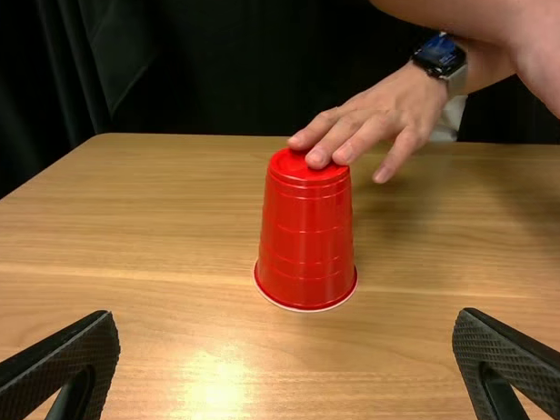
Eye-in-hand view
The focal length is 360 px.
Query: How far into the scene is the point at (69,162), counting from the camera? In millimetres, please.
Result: 544 millimeters or so.
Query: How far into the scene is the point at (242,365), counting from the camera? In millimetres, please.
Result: 253 millimeters or so.
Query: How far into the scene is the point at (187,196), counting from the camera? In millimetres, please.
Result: 453 millimeters or so.
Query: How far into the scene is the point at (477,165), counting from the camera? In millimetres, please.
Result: 517 millimeters or so.
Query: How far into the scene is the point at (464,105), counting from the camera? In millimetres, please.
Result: 594 millimeters or so.
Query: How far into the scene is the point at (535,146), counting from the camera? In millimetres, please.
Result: 573 millimeters or so.
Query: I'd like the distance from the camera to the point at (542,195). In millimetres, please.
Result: Roughly 442 millimeters from the viewpoint.
